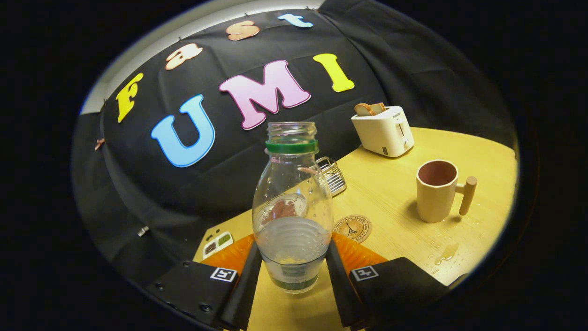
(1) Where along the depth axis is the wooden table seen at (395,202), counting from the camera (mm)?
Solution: 271
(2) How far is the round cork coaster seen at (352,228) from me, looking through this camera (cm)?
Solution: 26.9
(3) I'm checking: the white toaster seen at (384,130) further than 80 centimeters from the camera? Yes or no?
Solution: No.
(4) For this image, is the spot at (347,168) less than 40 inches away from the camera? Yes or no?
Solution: Yes.
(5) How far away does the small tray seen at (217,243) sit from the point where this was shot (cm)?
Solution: 40.4
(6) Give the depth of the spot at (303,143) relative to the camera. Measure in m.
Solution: 0.086
